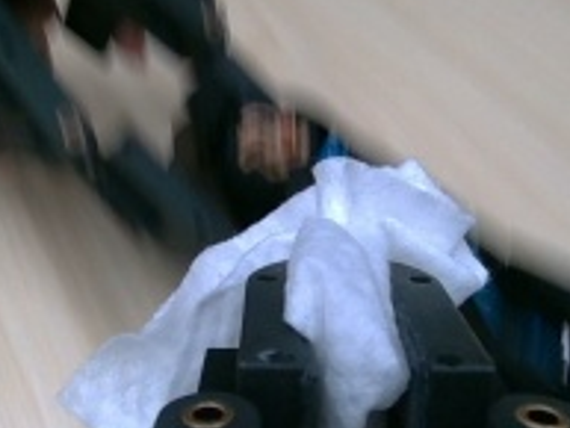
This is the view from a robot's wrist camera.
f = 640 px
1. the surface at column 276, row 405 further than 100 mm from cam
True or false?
false
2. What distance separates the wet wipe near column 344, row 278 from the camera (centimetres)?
approximately 8.3 cm
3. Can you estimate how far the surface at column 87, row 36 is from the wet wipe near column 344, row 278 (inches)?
approximately 5.4 in
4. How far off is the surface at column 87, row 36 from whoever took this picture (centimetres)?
approximately 18.9 cm
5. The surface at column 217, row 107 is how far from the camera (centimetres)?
approximately 15.8 cm
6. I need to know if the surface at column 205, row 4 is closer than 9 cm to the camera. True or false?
false
